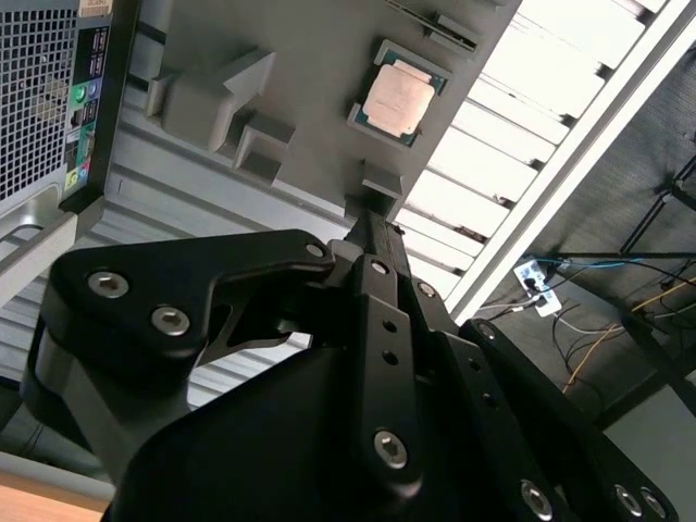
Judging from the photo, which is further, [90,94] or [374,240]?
[90,94]

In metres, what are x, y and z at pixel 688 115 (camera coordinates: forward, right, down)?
(1.111, 0.894, -0.373)

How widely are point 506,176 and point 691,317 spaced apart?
151.2 cm

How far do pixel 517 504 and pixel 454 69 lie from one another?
309 mm

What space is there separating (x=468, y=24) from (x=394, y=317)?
277 mm

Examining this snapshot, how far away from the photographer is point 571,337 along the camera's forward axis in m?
1.517

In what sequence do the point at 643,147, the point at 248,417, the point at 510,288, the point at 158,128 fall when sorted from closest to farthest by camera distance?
1. the point at 248,417
2. the point at 158,128
3. the point at 643,147
4. the point at 510,288

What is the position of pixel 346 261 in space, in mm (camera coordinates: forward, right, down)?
(126, 0, 1)

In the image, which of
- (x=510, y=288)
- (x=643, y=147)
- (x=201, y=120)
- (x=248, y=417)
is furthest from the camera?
(x=510, y=288)

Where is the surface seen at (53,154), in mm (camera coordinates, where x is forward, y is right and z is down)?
(297, -204, -72)

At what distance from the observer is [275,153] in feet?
1.151

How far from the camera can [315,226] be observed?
39.4 cm

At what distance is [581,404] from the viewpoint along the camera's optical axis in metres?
1.698

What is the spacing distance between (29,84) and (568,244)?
138.2 cm

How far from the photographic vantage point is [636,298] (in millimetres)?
1395

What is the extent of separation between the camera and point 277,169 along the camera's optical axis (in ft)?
1.136

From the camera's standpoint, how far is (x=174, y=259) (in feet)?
0.280

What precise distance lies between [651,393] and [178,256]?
77.55 inches

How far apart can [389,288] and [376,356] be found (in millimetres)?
35

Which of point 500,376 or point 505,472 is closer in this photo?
point 505,472

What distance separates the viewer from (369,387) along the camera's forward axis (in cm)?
7.2

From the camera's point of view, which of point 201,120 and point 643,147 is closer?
point 201,120

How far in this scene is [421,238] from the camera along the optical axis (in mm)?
397
